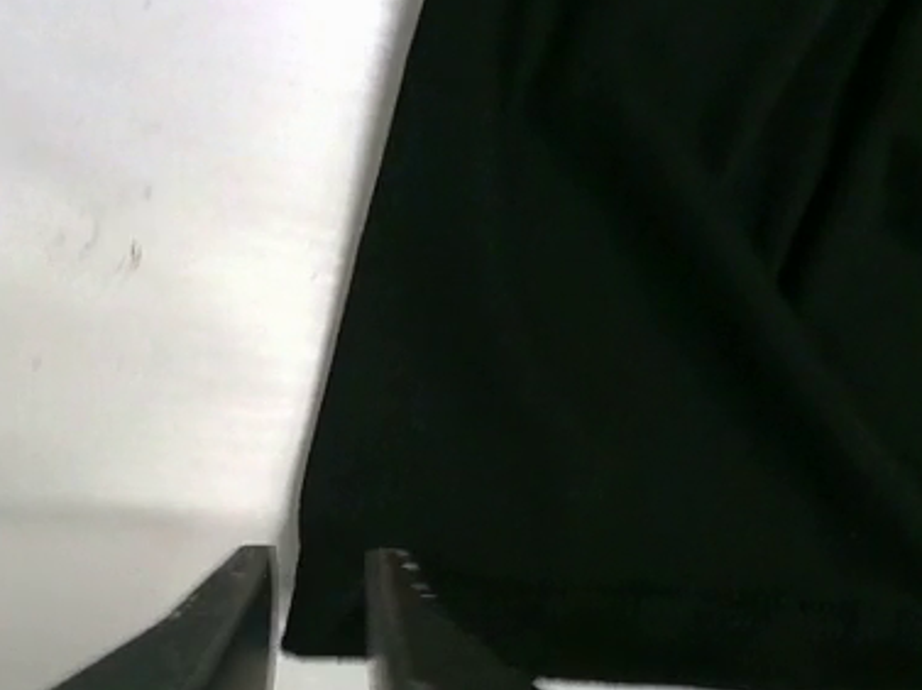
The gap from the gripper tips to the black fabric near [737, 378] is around 10.6 centimetres.
